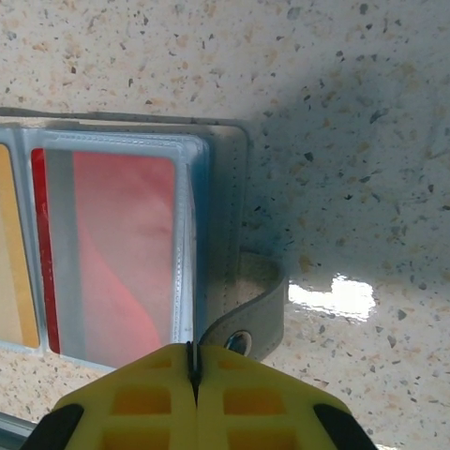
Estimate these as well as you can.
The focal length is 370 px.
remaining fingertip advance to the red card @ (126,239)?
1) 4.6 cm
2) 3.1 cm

1

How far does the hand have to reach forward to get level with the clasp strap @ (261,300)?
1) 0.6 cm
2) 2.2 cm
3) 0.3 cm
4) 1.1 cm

2

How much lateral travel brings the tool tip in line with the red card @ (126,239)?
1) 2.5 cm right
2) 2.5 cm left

2

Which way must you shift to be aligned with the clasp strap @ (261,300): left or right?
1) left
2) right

2

